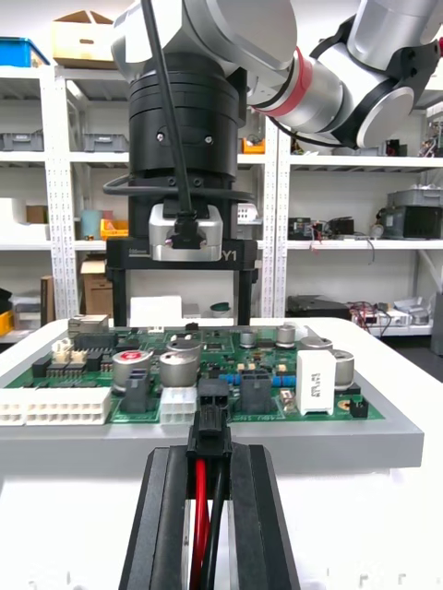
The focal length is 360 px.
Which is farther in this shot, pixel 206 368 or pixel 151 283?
pixel 151 283

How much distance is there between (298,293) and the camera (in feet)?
9.589

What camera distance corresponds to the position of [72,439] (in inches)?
5.48

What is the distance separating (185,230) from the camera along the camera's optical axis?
0.181 m

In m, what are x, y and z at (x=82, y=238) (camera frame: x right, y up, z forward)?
(-0.944, 0.386, 2.512)

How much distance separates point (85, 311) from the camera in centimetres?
252.4

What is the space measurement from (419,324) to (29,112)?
10.927 ft

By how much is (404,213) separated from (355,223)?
0.424m

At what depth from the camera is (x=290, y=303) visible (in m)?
2.881

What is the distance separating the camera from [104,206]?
278.1 centimetres

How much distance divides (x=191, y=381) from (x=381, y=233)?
2.978m

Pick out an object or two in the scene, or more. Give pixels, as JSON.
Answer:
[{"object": "harness wires", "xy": [199, 516]}, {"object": "black plug", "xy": [210, 417]}]

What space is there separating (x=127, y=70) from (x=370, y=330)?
272.5cm

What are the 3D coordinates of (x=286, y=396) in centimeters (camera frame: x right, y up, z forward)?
(3.3, -5.1, 17.7)

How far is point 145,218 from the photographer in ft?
0.874

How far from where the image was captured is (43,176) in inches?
105.70

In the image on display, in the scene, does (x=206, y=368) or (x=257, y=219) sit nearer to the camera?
(x=206, y=368)

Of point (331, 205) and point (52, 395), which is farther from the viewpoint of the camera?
point (331, 205)
